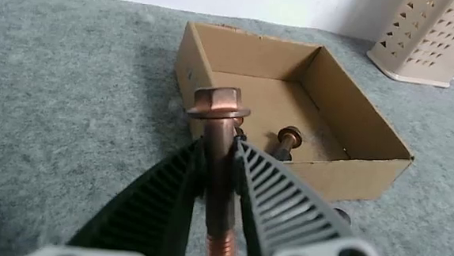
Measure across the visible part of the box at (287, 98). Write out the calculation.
Actual span ≈ 20.7 cm
Opposite edges: (185, 32), (401, 172)
Span in the image = √((401 - 185)² + (172 - 32)²) = 257 px
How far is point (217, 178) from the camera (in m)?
0.114
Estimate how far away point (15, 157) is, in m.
0.209
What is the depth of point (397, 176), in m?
0.277
